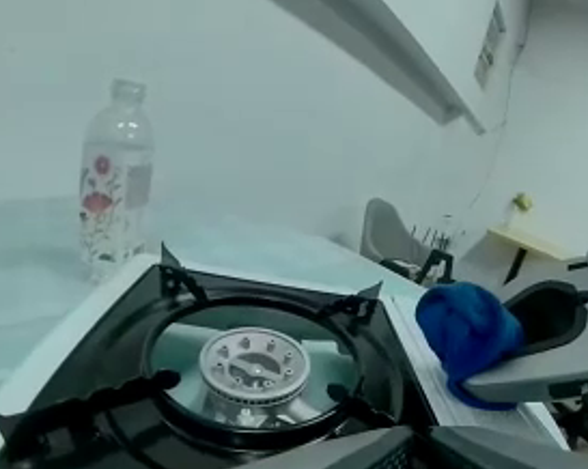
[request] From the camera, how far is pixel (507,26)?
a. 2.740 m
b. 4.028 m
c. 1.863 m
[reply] c. 1.863 m
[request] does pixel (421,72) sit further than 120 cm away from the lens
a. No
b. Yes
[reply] b. Yes
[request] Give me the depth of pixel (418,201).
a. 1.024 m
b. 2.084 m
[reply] b. 2.084 m
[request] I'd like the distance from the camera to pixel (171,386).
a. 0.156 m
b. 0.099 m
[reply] a. 0.156 m
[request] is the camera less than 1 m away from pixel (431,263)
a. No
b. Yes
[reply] a. No
